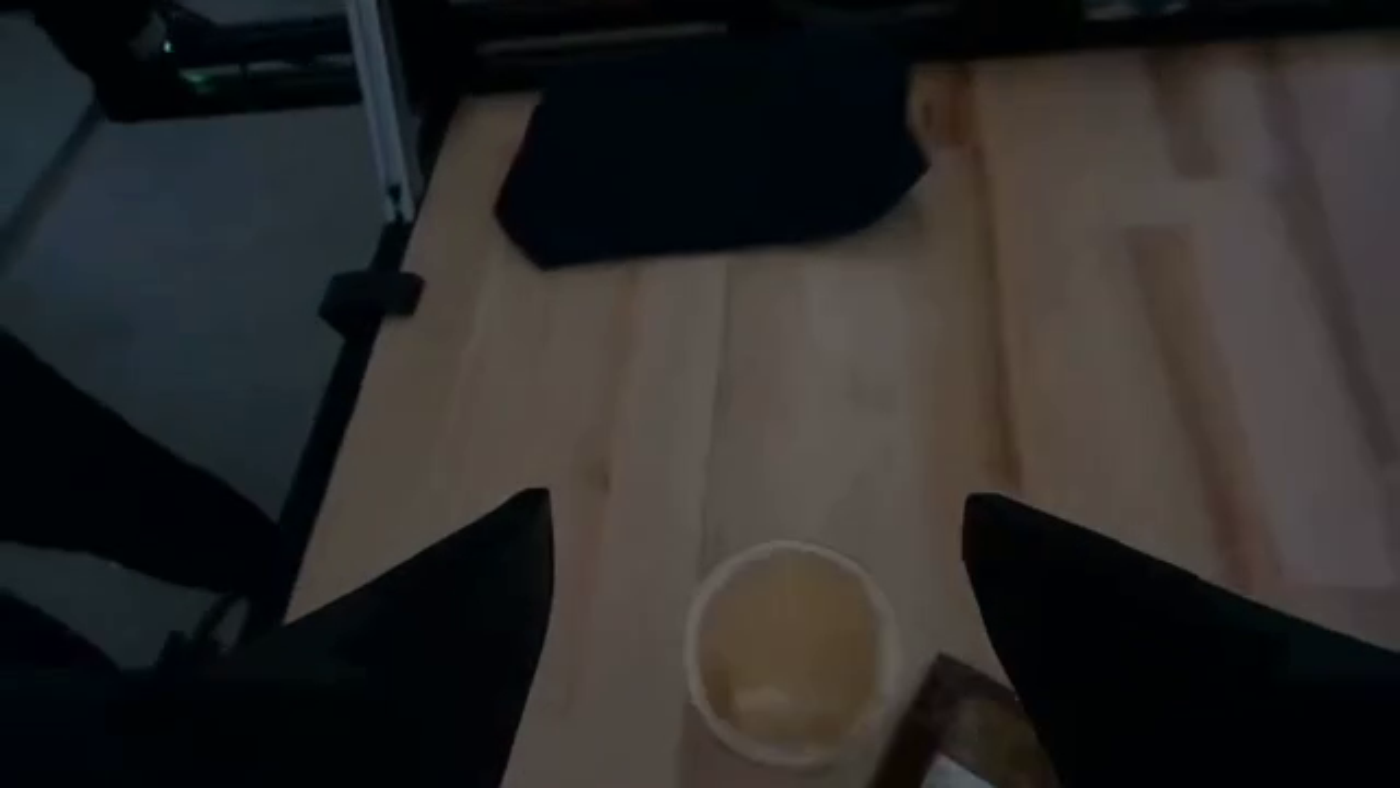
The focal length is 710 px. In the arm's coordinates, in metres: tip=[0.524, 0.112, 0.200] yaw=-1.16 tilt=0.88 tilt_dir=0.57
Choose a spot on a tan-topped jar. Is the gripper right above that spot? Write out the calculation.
Tan-topped jar: pixel (790, 644)
Spot straight below the gripper: (813, 632)
Error right in the picture ~ -0.006 m
Error up in the picture ~ -0.002 m
Picture right, in the arm's axes = (cos(yaw), sin(yaw)) = (cos(-1.16), sin(-1.16)) = (0.399, -0.917)
Picture up, in the arm's axes = (-sin(yaw), cos(yaw)) = (0.917, 0.399)
Move = error right * picture right + error up * picture up = -0.006 * (0.399, -0.917) + (-0.002) * (0.917, 0.399) = (-0.004, 0.005) m
Goal = tip + move = (0.524, 0.112) + (-0.004, 0.005) = (0.520, 0.117) m
Length of the move = sqrt((-0.004)**2 + 0.005**2) = 0.006 m
Lined up (within 0.02 m)? 0.006 < 0.02, so yes
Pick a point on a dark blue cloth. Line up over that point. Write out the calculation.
Dark blue cloth: pixel (701, 152)
Spot straight below the gripper: (813, 632)
Error right in the picture ~ -0.047 m
Error up in the picture ~ 0.276 m
Picture right, in the arm's axes = (cos(yaw), sin(yaw)) = (cos(-1.16), sin(-1.16)) = (0.399, -0.917)
Picture up, in the arm's axes = (-sin(yaw), cos(yaw)) = (0.917, 0.399)
Move = error right * picture right + error up * picture up = -0.047 * (0.399, -0.917) + 0.276 * (0.917, 0.399) = (0.234, 0.153) m
Goal = tip + move = (0.524, 0.112) + (0.234, 0.153) = (0.758, 0.265) m
Length of the move = sqrt(0.234**2 + 0.153**2) = 0.280 m
Already lined up (within 0.02 m)? 0.280 >= 0.02, so no
